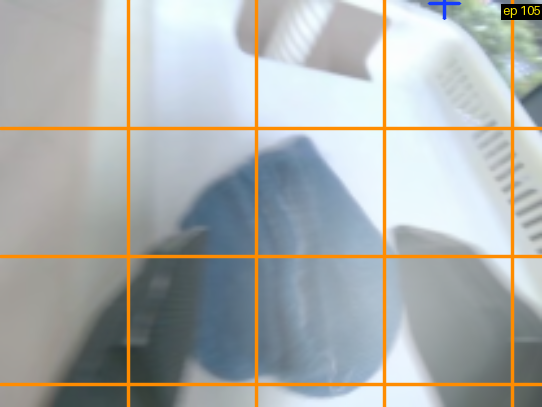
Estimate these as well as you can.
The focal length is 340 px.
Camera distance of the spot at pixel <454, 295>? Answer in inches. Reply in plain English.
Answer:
Relative to the camera, the spot at pixel <454, 295> sits at a depth of 2.7 inches.
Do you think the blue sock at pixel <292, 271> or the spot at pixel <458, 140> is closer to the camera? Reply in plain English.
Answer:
Comparing the blue sock at pixel <292, 271> and the spot at pixel <458, 140>, the smaller distance from the camera belongs to the blue sock at pixel <292, 271>.
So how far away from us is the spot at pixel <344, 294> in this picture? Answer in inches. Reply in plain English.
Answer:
In camera coordinates, the spot at pixel <344, 294> has a depth of 4.6 inches.
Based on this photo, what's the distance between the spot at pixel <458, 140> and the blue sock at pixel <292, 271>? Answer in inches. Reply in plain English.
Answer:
The spot at pixel <458, 140> and the blue sock at pixel <292, 271> are 8.3 inches apart.
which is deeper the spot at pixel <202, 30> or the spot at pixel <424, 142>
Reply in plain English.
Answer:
Measured from the camera, the farther of the spot at pixel <202, 30> and the spot at pixel <424, 142> is the spot at pixel <424, 142>.
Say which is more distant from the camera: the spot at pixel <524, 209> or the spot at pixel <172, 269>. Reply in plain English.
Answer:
Of the two, the spot at pixel <524, 209> and the spot at pixel <172, 269>, the farther is the spot at pixel <524, 209>.
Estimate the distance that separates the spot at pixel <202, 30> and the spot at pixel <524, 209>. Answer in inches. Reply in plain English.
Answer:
The Euclidean distance from the spot at pixel <202, 30> to the spot at pixel <524, 209> measures 9.5 inches.
